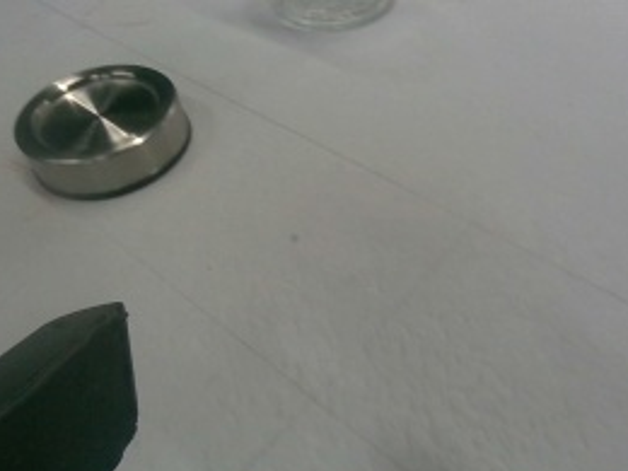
(1) Planning a pinch grasp on the metal lid near (x=102, y=129): how wide is it (centimetres)?
Solution: 6.6cm
(2) Estimate the camera's range to the metal lid near (x=102, y=129). Measure in centimetres.
Solution: 22.8cm
